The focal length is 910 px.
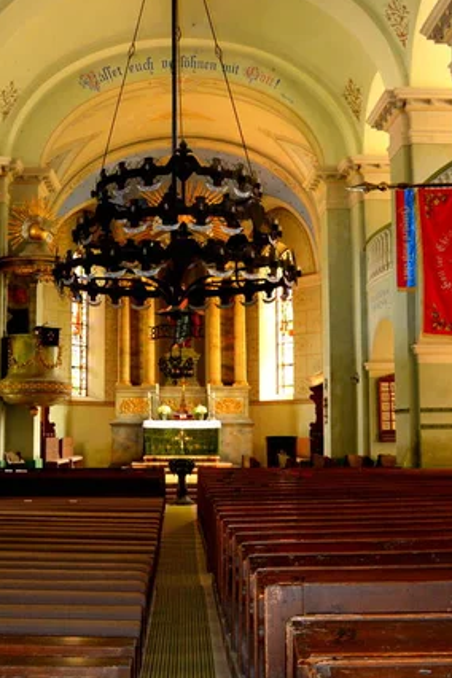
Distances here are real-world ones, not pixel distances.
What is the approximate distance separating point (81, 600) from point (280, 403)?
2088 cm

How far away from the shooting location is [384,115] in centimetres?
1290

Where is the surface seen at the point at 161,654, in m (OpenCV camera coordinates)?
(-0.42, 2.02, 5.93)

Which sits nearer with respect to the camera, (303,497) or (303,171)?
(303,497)

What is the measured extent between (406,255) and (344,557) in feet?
22.5

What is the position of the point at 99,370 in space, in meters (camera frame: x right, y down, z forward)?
(-3.52, 0.86, 25.34)

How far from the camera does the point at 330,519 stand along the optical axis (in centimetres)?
658

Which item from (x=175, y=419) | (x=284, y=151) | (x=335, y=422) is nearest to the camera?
(x=335, y=422)

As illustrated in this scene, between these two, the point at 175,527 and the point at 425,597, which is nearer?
the point at 425,597

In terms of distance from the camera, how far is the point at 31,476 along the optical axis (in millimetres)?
12508

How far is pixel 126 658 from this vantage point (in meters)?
3.45

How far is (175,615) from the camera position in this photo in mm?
7180

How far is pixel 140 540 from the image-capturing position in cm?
632

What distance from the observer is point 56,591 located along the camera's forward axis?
4540mm

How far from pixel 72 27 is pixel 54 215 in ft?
15.1

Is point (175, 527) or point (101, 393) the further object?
point (101, 393)

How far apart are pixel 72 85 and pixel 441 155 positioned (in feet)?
22.2

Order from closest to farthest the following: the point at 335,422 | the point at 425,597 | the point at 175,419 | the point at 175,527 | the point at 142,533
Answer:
the point at 425,597
the point at 142,533
the point at 175,527
the point at 335,422
the point at 175,419

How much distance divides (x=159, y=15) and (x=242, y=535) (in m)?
11.1

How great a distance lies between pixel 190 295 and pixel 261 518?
13.1 ft

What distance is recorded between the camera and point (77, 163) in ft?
62.1

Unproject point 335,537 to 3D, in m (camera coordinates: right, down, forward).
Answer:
(0.65, 1.19, 5.56)

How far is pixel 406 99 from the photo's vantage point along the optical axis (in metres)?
12.3
